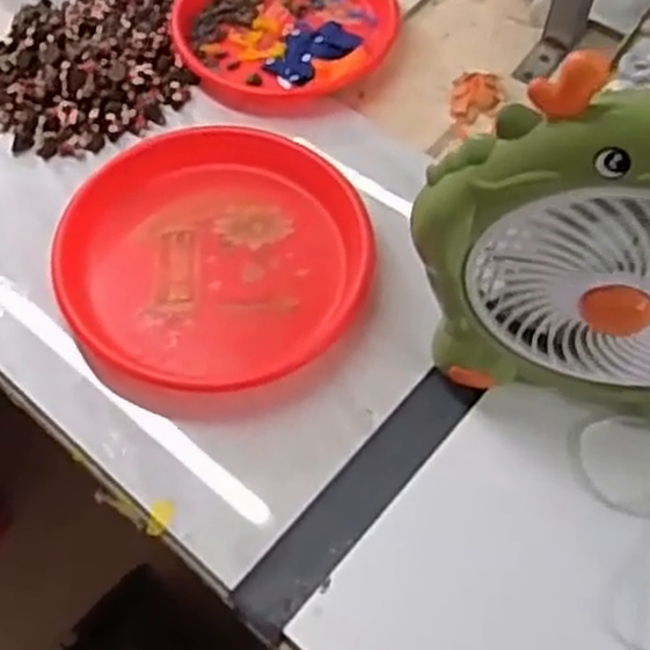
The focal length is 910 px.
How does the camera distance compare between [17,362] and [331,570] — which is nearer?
[331,570]

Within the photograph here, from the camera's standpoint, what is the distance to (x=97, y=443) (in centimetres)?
66.4

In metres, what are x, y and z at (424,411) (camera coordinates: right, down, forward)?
(0.069, 0.061, 0.675)

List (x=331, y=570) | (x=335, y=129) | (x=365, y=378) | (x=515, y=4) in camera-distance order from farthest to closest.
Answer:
(x=515, y=4)
(x=335, y=129)
(x=365, y=378)
(x=331, y=570)

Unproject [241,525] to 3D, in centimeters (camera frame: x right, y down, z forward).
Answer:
(-5.8, 13.5, 63.0)

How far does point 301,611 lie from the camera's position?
1.977ft

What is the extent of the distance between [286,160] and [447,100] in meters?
0.17

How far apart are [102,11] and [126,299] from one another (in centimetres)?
33.1

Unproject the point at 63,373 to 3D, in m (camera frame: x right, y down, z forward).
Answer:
(-0.198, 0.037, 0.676)

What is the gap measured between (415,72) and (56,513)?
917 mm

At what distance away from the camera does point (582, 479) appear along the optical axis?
2.140 feet

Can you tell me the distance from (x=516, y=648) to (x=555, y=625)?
29 millimetres

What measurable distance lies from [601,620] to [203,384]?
12.04 inches

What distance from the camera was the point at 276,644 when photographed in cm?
60.2

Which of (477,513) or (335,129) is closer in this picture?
(477,513)

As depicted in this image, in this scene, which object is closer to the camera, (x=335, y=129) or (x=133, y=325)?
(x=133, y=325)

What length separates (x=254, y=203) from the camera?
2.492 ft

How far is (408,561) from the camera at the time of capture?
633 millimetres

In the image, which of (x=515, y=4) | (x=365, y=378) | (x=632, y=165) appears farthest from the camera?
(x=515, y=4)

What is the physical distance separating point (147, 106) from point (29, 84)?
113mm

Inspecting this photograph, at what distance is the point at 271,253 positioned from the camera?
737 millimetres

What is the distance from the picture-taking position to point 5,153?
0.79 metres

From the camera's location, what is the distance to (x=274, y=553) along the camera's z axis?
62.7 cm
